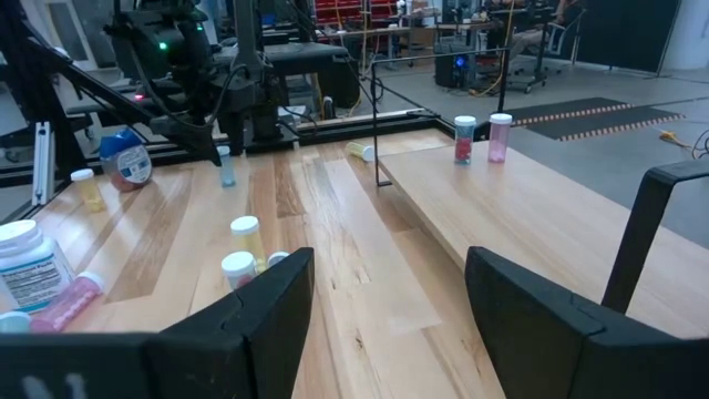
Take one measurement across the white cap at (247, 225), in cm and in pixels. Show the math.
Physical size ≈ 2.7 cm
Endpoints: (230, 227), (258, 224)
Size in pixels = √((258 − 230)² + (227 − 224)²) = 28 px
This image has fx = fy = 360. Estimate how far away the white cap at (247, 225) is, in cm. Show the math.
Distance = focal length × physical size ÷ size in pixels = 360 × 2.7 ÷ 28 = 34.7 cm
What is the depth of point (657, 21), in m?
4.396
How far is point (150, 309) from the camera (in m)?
0.340
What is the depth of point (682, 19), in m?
4.345
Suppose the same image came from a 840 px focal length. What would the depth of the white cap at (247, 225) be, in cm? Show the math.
Distance = focal length × physical size ÷ size in pixels = 840 × 2.7 ÷ 28 = 81.0 cm
